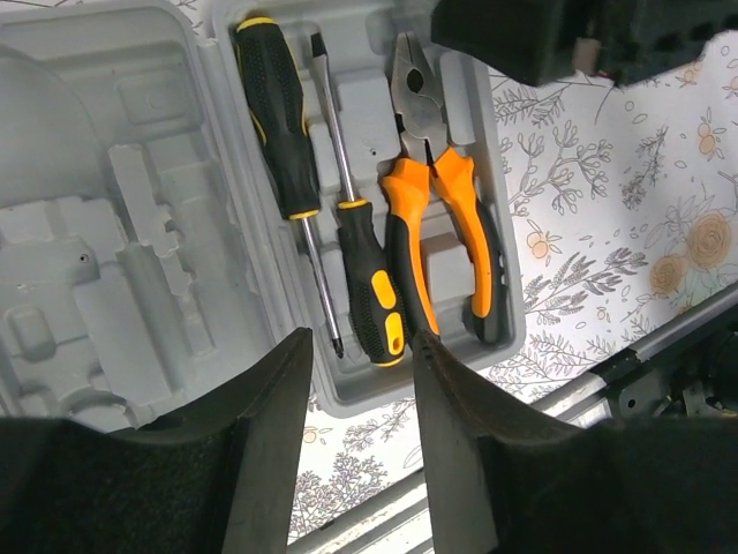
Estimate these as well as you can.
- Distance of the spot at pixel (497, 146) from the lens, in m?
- Depth: 0.222 meters.
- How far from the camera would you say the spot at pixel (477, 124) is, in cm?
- Somewhere near 21.9 centimeters.
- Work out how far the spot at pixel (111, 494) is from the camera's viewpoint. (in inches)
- Approximately 1.6 inches.
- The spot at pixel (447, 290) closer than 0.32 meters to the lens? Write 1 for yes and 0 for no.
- 1
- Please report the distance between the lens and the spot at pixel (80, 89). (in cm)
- 19.0 centimeters, roughly.
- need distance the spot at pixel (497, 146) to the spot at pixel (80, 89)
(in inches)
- About 7.5 inches apart.
